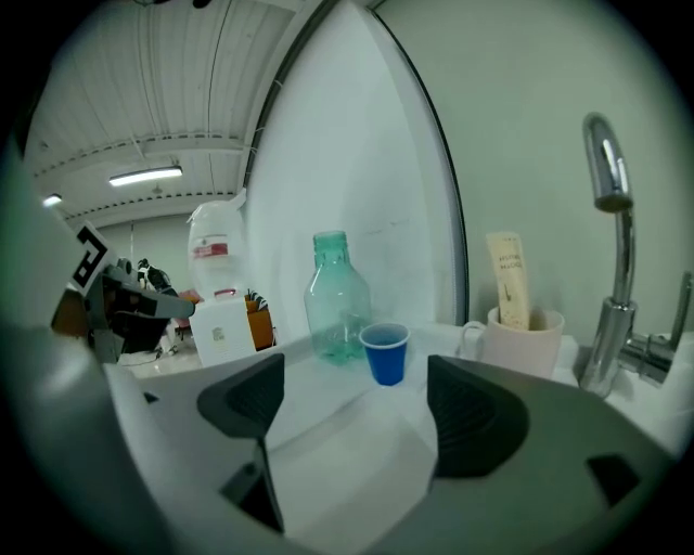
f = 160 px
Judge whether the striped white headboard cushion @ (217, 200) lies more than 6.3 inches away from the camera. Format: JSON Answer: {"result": null}
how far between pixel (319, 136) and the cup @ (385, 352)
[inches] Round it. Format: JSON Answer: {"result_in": 28}
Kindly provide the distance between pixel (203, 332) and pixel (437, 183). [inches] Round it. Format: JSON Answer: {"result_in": 39}
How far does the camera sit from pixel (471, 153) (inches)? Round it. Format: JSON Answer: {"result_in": 11}
